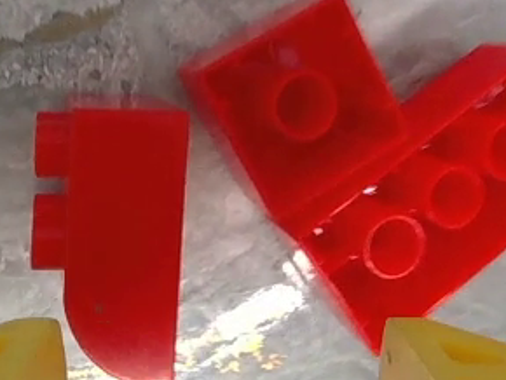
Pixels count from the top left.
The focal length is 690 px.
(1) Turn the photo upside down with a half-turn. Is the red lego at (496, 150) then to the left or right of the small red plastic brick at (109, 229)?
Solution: left
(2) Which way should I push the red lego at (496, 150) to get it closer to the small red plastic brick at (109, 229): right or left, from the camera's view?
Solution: left
